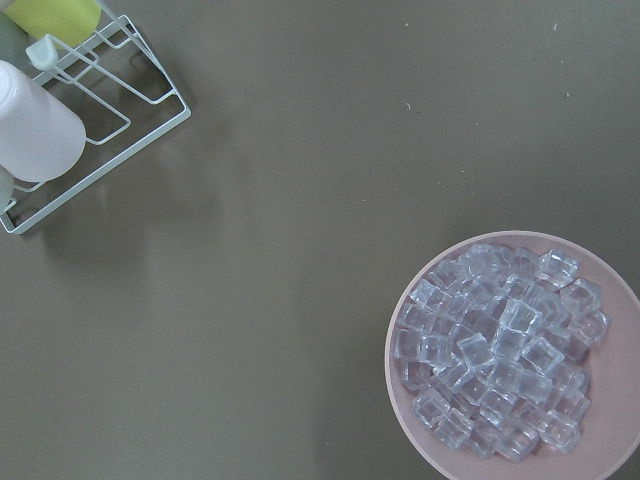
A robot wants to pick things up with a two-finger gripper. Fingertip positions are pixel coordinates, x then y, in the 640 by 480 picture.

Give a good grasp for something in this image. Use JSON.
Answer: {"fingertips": [[58, 92], [79, 44]]}

